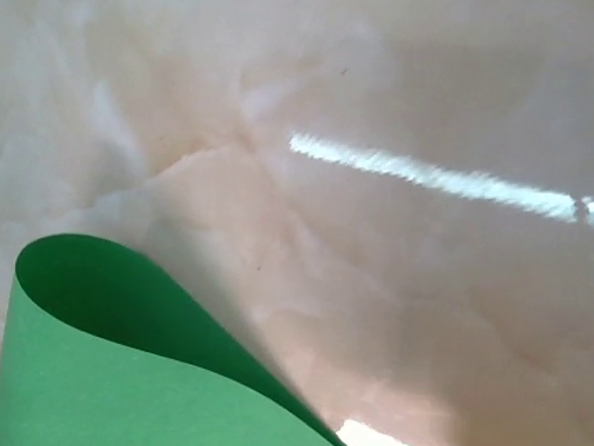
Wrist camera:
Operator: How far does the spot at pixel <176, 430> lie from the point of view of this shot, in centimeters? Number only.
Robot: 12.5
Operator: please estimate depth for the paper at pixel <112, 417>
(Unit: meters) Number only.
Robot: 0.129
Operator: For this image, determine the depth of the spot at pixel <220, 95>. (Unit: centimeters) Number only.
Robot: 11.4
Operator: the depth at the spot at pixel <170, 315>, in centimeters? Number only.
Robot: 13.0
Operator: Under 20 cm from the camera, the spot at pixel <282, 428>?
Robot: Yes
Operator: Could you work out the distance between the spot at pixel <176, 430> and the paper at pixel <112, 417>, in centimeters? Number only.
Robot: 1.6
